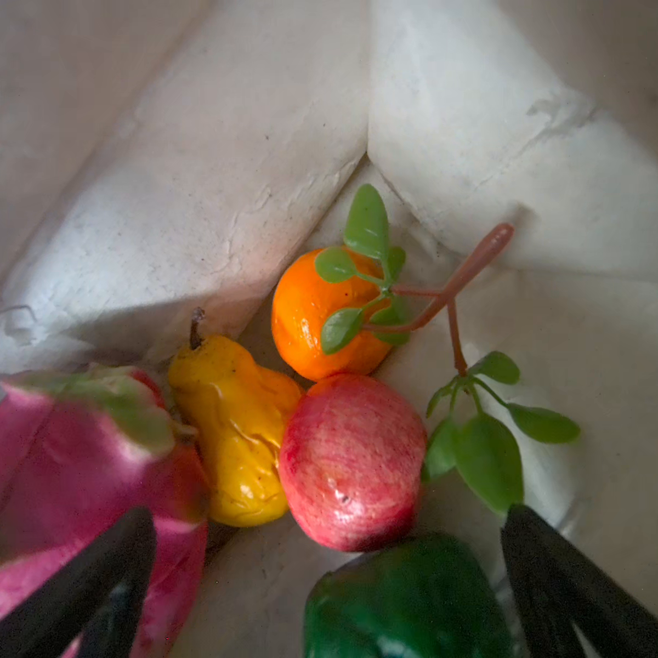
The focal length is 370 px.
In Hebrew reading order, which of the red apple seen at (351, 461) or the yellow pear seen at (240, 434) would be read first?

the red apple

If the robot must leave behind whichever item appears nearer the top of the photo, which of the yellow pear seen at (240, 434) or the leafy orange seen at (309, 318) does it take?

the yellow pear

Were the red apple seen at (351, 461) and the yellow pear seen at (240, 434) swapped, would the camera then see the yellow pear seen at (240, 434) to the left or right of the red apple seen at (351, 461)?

right

